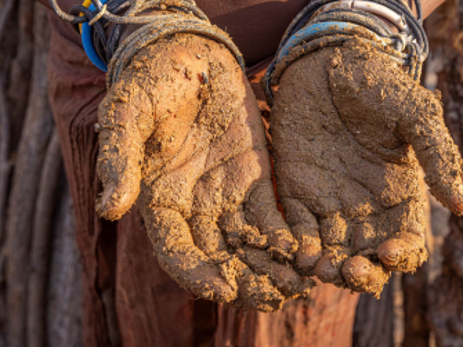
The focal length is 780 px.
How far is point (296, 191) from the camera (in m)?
0.467
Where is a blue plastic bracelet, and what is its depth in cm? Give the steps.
Location: (313, 32)
Endpoints: (274, 60), (358, 25)
Span in pixels = √((358 − 274)² + (60 − 25)²) = 91 px
True span ≈ 5.6 cm
Distance from the camera = focal length × true span / span in pixels = 780 × 5.6 / 91 = 48.0 cm
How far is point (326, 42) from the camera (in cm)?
47.6
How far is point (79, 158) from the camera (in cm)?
54.9
